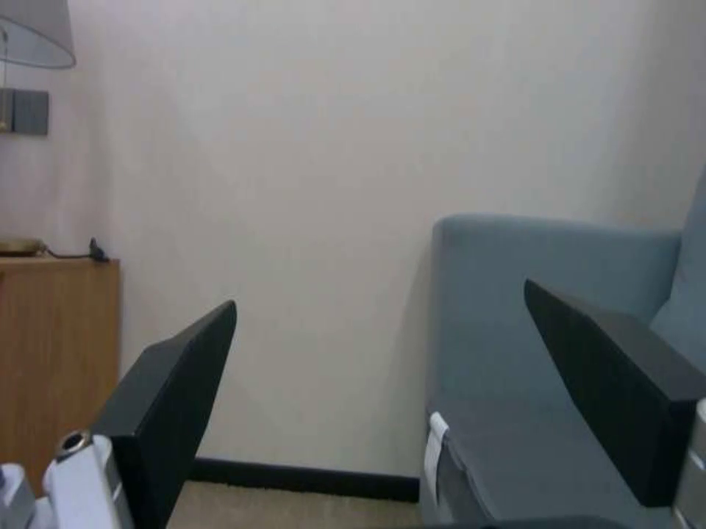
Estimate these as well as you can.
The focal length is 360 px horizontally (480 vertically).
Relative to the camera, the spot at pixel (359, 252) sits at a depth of 0.953 m.
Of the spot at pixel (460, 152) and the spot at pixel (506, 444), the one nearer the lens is the spot at pixel (506, 444).
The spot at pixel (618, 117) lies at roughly 0.932 m from the camera.
